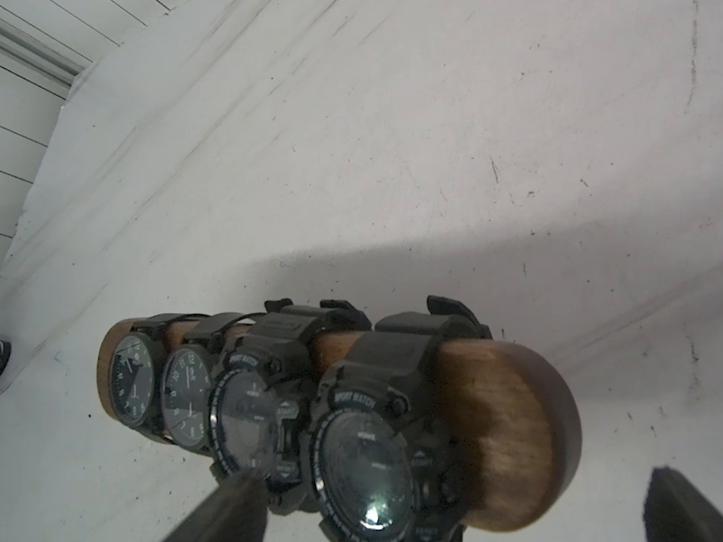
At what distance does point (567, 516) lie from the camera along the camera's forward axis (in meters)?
0.192

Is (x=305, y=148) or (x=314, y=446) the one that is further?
(x=305, y=148)

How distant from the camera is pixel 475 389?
142mm

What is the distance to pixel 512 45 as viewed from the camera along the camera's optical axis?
0.891 feet

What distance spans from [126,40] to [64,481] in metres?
0.543

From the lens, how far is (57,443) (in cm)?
48.5

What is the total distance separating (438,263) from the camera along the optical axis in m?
0.265

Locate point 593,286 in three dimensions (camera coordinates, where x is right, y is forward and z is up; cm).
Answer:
(10.7, 20.5, -0.7)

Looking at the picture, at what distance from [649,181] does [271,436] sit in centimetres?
18.8

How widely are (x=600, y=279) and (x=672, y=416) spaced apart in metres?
0.060

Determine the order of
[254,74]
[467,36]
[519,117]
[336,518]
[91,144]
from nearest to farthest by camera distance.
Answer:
[336,518] → [519,117] → [467,36] → [254,74] → [91,144]

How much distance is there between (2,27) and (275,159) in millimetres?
633

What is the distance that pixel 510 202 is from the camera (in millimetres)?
244

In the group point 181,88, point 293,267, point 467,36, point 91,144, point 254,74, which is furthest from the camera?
point 91,144

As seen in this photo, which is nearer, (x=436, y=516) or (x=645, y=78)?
(x=436, y=516)

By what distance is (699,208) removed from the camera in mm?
181

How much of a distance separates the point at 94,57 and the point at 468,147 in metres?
0.753

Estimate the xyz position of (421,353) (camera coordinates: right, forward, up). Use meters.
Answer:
(0.019, 0.148, -0.023)

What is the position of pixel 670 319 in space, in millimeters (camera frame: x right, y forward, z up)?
(129, 180, -20)

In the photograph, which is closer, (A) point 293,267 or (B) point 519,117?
(B) point 519,117

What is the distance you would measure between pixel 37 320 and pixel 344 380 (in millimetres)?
560

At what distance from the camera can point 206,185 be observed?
457mm

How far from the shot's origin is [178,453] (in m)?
0.369
